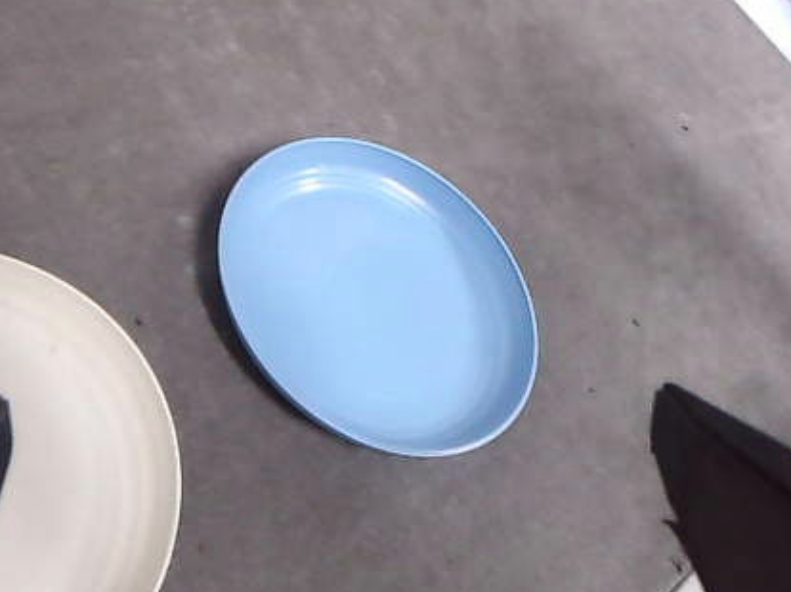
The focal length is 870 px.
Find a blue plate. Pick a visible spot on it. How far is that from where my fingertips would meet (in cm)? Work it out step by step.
Where the fingertips would meet: at (342, 413), depth: about 12.3 cm
Blue plate: at (379, 298), depth: about 49.8 cm
Forward = object depth - fingertip depth = 49.8 - 12.3 = 37.5 cm
Right of the fingertips: about 2.4 cm
Down from the fingertips: about 2.4 cm
Total distance = sqrt(forward^2 + right^2 + down^2) = sqrt(37.5^2 + 2.4^2 + 2.4^2) = 37.7 cm
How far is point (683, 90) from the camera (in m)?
0.821
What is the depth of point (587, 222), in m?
0.641
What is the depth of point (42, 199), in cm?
44.4
